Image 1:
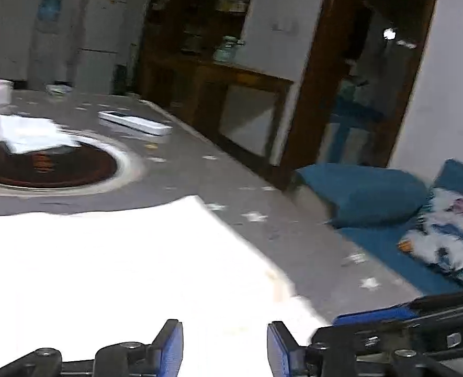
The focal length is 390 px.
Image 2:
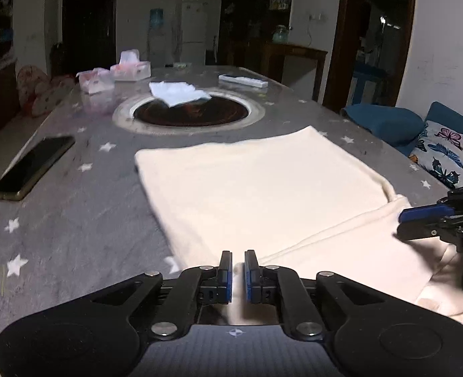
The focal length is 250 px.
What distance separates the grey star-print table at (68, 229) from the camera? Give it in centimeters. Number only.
19.9
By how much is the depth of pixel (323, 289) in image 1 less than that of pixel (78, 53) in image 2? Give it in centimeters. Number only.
306.9
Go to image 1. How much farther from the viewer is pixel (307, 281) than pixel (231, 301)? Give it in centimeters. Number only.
7.4
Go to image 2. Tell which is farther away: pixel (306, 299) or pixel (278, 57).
pixel (278, 57)
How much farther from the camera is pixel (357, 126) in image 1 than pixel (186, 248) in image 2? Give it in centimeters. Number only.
318.8
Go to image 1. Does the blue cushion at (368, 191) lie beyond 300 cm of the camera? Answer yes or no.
No.
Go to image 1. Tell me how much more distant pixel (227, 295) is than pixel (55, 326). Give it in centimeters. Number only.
8.4
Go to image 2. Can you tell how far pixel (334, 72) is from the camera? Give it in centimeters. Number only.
221.1
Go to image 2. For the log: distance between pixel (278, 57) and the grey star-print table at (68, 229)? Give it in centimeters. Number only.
326.9
